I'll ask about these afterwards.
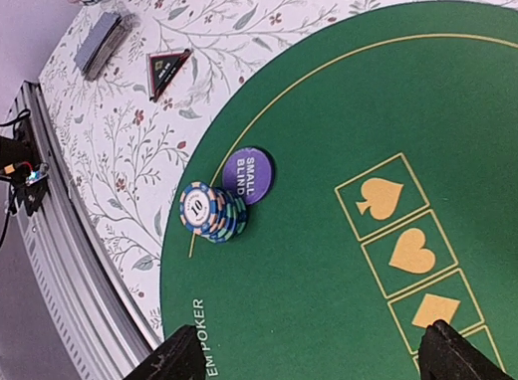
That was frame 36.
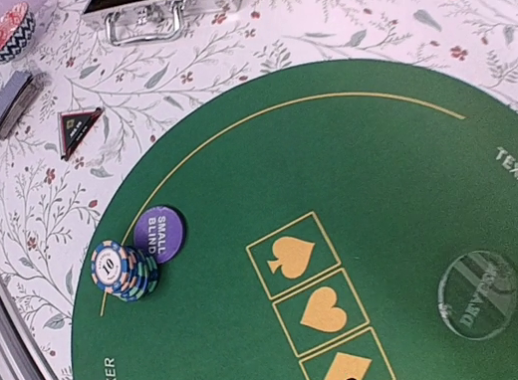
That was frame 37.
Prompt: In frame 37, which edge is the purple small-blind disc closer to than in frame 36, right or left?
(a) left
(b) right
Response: a

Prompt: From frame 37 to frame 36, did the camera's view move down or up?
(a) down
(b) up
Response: a

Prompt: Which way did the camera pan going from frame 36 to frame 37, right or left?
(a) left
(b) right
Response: b

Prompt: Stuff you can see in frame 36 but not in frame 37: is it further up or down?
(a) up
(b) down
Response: b

